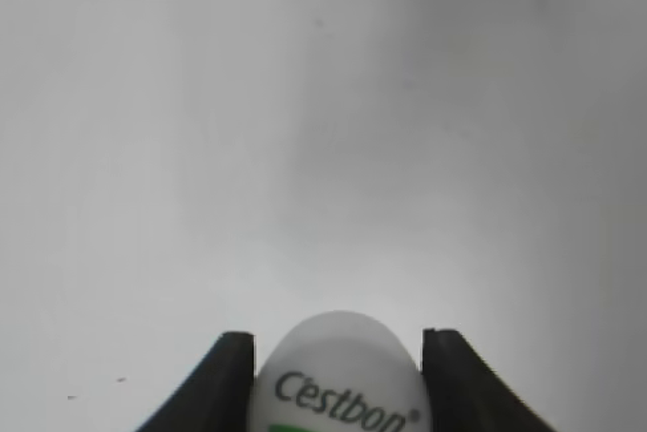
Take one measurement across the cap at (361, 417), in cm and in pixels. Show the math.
Physical size ≈ 3.0 cm
Opposite edges: (249, 417), (429, 417)
Size in the image = 429 − 249 = 180 px
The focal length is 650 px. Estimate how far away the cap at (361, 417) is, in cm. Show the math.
Distance from the camera = focal length × physical size / size in the image = 650 × 3.0 / 180 = 10.8 cm
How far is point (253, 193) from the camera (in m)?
0.189
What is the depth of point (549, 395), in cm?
19.1
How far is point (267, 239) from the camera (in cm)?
19.1
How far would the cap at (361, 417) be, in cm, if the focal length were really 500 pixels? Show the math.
Distance from the camera = focal length × physical size / size in the image = 500 × 3.0 / 180 = 8.3 cm
